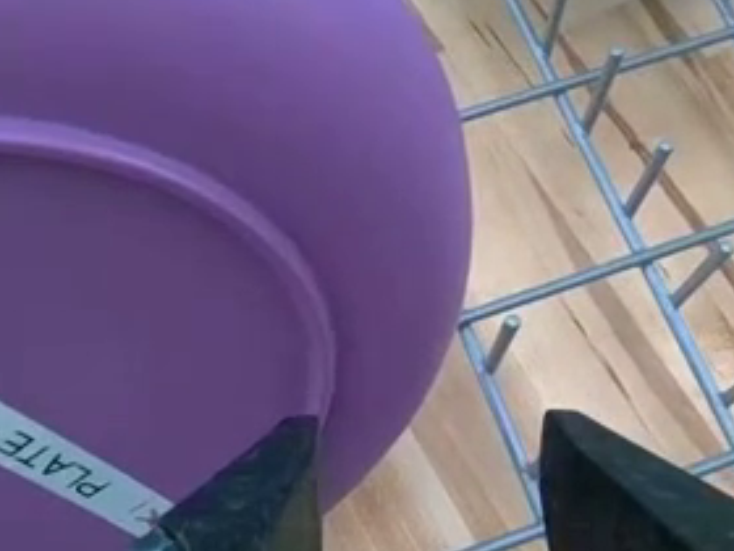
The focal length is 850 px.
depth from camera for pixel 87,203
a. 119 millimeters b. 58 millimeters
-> a. 119 millimeters
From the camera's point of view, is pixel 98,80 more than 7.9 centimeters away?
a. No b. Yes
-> b. Yes
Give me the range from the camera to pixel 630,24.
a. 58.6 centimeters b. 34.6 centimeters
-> b. 34.6 centimeters
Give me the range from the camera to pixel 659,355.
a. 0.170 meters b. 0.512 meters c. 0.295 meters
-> c. 0.295 meters
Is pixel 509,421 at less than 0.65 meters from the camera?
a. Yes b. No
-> a. Yes
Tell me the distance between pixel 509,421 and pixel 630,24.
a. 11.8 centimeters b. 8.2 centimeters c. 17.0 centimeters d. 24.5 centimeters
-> c. 17.0 centimeters
